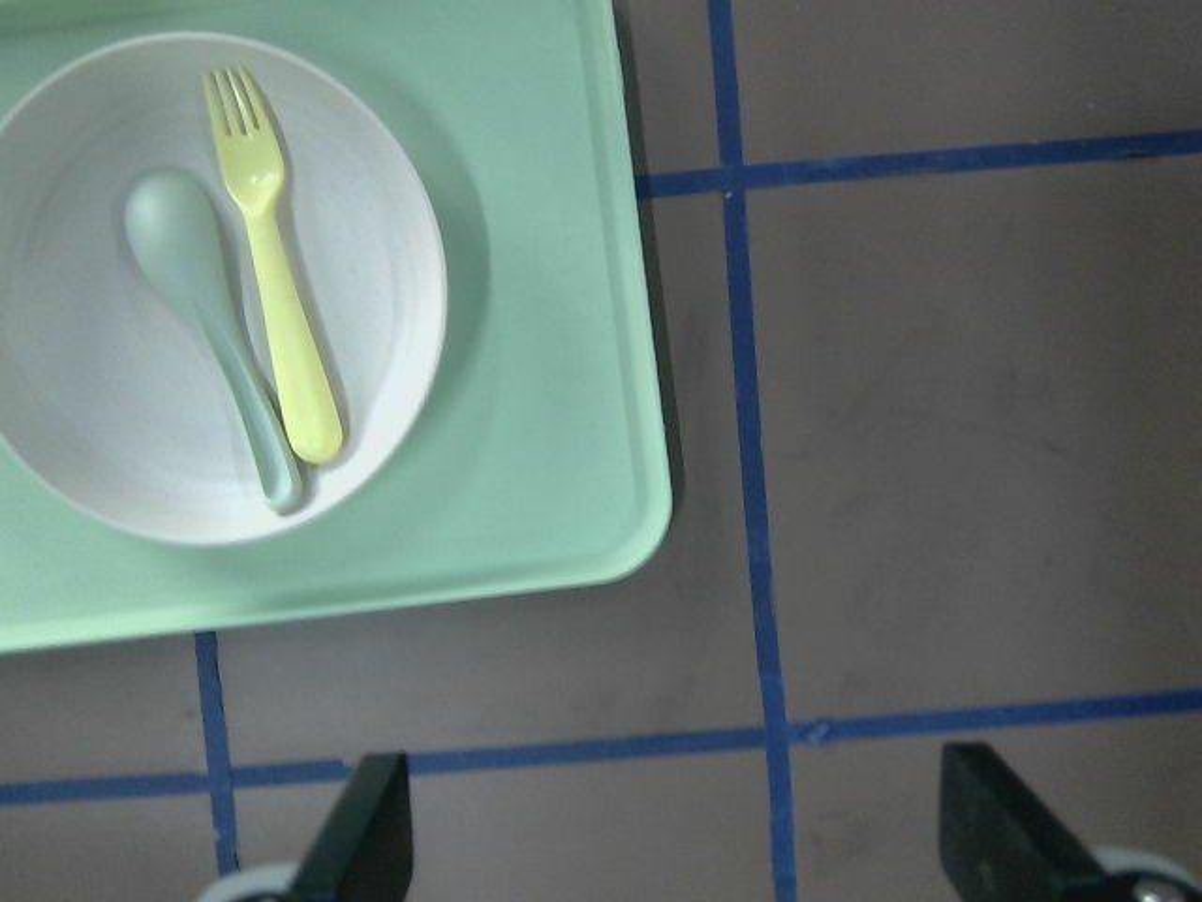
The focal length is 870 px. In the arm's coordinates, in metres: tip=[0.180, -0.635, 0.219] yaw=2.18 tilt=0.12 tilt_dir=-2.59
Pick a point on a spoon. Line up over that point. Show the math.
Spoon: pixel (173, 230)
Spot straight below the gripper: (635, 595)
Error right in the image: about -0.182 m
Error up in the image: about 0.155 m
Image right, in the arm's axes = (cos(yaw), sin(yaw)) = (cos(2.18), sin(2.18)) = (-0.572, 0.820)
Image up, in the arm's axes = (-sin(yaw), cos(yaw)) = (-0.820, -0.572)
Move = error right * image right + error up * image up = -0.182 * (-0.572, 0.820) + 0.155 * (-0.820, -0.572) = (-0.023, -0.238) m
Goal = tip + move = (0.180, -0.635) + (-0.023, -0.238) = (0.157, -0.873) m
Length of the move = sqrt((-0.023)^2 + (-0.238)^2) = 0.239 m
Lined up to begin with (within 0.02 m)? 0.239 >= 0.02, so no
